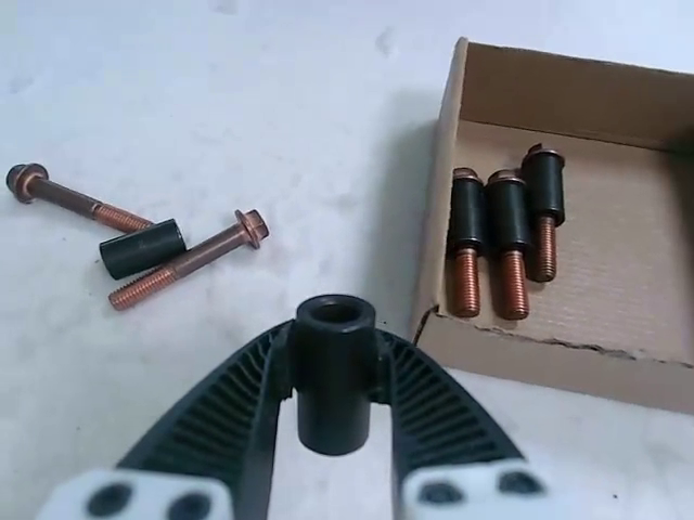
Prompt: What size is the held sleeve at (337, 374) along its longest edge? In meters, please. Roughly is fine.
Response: 0.04 m

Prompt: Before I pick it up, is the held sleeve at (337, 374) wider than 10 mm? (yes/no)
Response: Yes

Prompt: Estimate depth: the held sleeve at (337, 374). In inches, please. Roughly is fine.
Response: 5 in

